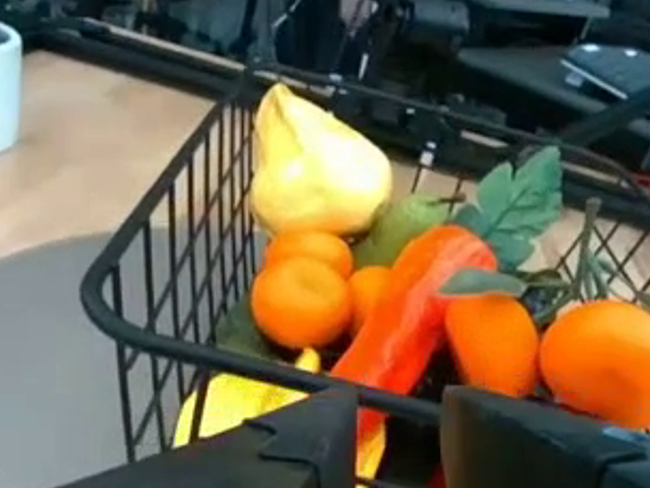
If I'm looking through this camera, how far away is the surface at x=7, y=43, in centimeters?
The surface at x=7, y=43 sits about 48.3cm away.
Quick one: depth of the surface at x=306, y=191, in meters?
It's roughly 0.344m from the lens.
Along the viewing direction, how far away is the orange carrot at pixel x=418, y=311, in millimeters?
264mm or so.
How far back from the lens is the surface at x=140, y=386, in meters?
It's roughly 0.314m from the lens.
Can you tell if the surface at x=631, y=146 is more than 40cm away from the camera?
Yep.
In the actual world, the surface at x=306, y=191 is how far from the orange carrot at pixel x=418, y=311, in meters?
0.104m or so.
